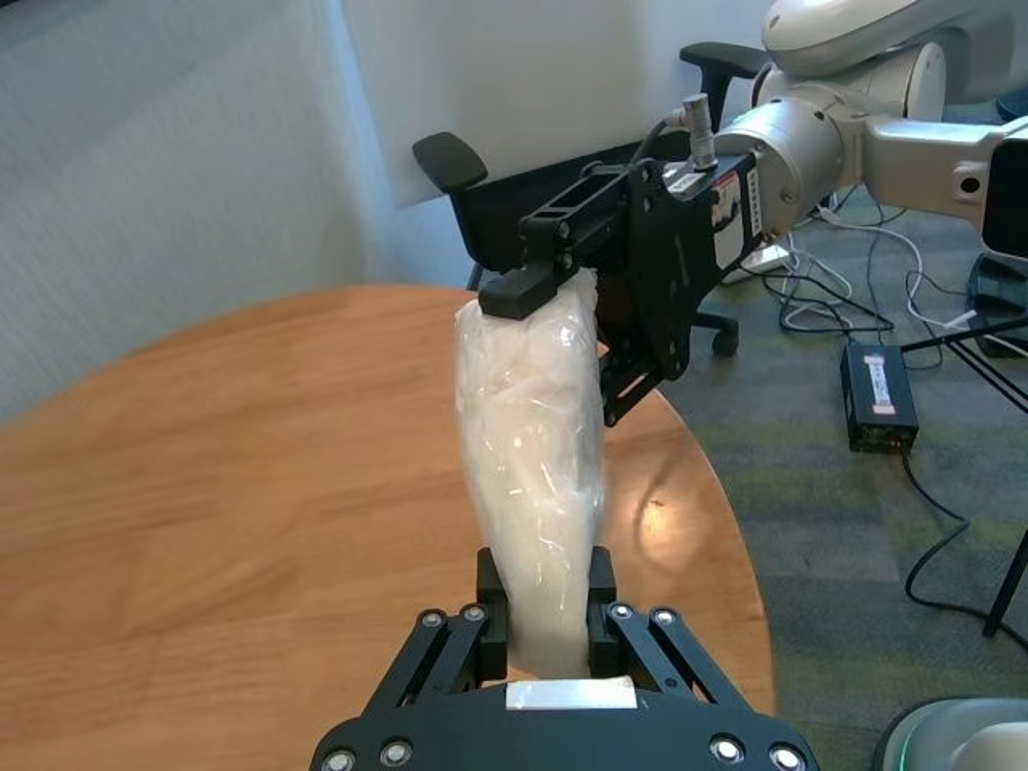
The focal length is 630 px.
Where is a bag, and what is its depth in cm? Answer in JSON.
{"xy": [527, 432], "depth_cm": 17.6}
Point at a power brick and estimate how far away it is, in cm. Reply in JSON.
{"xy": [879, 394], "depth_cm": 122.8}
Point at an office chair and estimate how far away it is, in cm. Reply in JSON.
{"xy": [458, 167], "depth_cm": 106.5}
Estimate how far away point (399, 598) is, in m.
0.331
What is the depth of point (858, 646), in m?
0.974
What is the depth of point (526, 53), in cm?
110.9
